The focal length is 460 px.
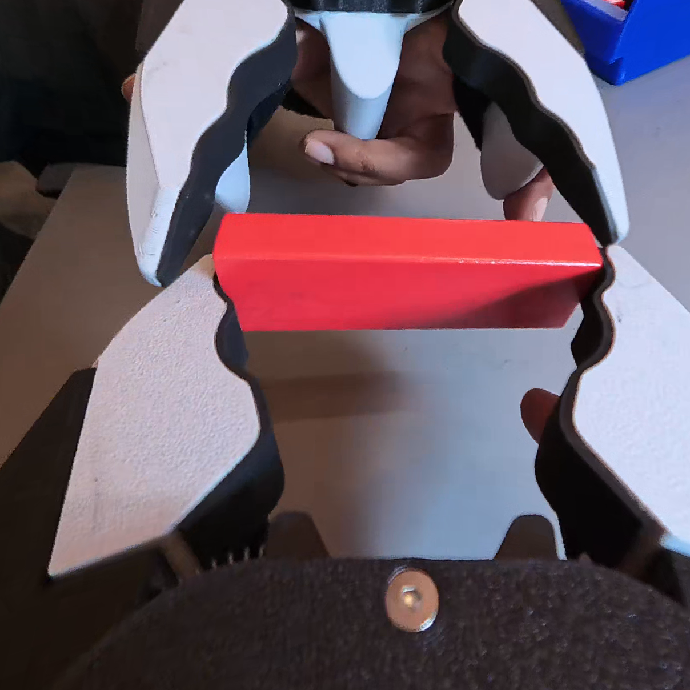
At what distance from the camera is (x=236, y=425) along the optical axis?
8.0 cm

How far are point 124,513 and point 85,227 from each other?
285 millimetres

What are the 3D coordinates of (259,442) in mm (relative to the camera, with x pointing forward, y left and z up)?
(77, 12, -14)

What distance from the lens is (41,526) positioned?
0.233 feet

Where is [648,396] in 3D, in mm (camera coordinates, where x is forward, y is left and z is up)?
(73, -52, -9)

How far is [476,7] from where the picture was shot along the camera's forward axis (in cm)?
12.0

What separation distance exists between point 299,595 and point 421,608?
1.4 cm

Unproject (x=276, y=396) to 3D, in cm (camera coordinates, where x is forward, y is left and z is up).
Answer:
(22.1, 2.9, -2.1)

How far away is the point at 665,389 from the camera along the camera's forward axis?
7.4 centimetres

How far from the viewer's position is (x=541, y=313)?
11.9 cm

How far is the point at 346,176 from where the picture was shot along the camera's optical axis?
0.19 metres

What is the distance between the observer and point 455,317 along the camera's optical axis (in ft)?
0.40

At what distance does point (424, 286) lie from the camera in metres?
0.11

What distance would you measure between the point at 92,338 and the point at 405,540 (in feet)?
0.61

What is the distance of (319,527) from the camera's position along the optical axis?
0.19 metres

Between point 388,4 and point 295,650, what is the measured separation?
0.537ft
